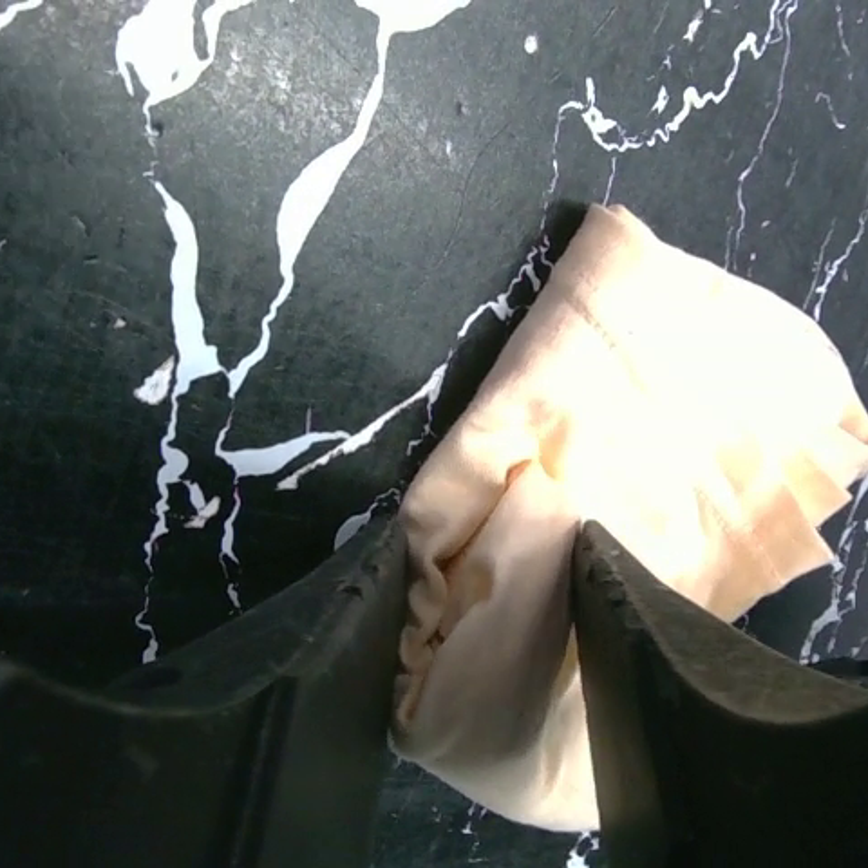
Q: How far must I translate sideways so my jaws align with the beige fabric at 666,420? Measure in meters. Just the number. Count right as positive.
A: +0.04
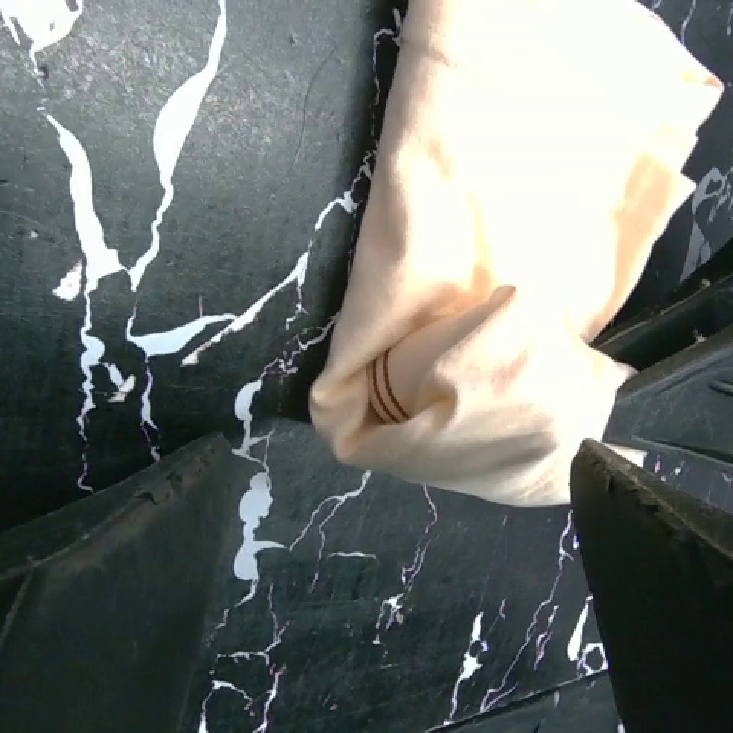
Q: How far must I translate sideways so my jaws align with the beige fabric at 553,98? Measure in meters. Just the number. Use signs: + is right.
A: +0.04
